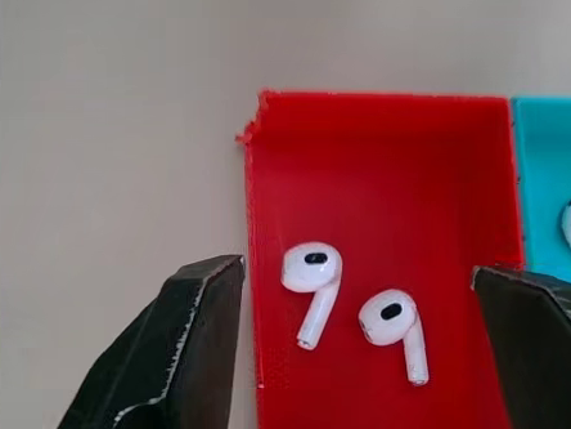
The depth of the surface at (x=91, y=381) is 0.06 meters.
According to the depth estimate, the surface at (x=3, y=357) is 0.15 meters from the camera.
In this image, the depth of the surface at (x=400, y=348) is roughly 0.16 meters.
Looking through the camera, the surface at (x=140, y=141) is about 0.16 meters away.
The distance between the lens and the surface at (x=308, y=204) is 0.17 meters.
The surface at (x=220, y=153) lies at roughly 0.16 meters from the camera.
